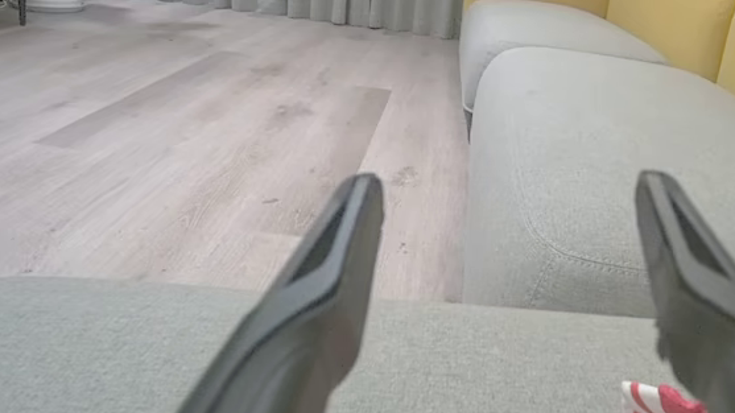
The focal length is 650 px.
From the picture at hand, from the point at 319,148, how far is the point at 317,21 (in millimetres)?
2037

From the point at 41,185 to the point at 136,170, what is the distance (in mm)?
175

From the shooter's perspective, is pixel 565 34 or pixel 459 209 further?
pixel 565 34

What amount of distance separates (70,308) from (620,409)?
0.31 meters

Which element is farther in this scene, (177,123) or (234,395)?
(177,123)

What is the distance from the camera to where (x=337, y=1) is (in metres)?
3.56

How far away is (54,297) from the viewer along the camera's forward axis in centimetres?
42.2

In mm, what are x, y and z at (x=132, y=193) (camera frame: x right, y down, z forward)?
(-457, -32, 1402)

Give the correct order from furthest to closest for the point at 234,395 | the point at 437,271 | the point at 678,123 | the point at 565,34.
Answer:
the point at 565,34, the point at 437,271, the point at 678,123, the point at 234,395

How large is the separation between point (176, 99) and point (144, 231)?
0.86m

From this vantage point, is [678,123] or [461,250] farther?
[461,250]

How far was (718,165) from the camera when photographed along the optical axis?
2.342 ft

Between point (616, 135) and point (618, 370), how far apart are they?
53.8 centimetres

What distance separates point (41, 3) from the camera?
9.710 ft

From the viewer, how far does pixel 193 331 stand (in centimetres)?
38.4

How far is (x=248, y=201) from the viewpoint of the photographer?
140.2 cm

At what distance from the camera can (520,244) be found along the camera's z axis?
621mm

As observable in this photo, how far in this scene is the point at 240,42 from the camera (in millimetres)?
2834

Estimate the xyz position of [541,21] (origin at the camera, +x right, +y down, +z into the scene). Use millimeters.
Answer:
(551, -594, 1972)

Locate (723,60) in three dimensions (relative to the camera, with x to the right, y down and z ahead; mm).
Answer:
(880, -362, 1449)

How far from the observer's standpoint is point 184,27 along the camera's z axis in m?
3.03

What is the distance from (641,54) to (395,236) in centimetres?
91.1

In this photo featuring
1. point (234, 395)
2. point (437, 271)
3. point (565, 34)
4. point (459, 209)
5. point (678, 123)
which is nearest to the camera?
point (234, 395)
